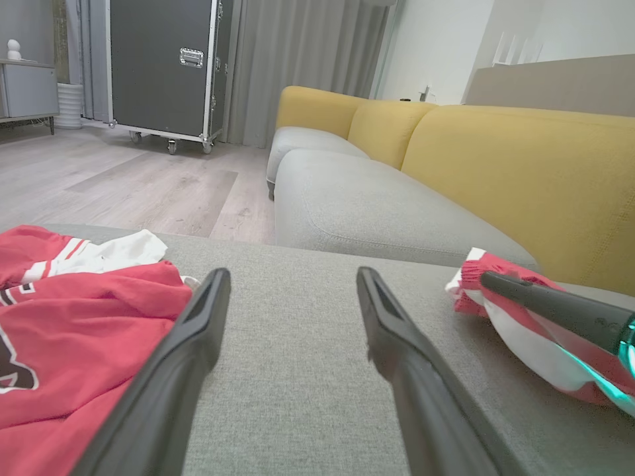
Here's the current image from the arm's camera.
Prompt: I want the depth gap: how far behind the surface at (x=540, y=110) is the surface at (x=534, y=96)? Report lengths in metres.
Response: 0.35 m

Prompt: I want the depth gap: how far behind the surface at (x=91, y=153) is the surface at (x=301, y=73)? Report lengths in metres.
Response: 1.30 m

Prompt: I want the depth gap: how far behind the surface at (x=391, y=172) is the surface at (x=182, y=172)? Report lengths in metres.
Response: 0.70 m

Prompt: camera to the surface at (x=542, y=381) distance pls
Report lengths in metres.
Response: 0.28 m

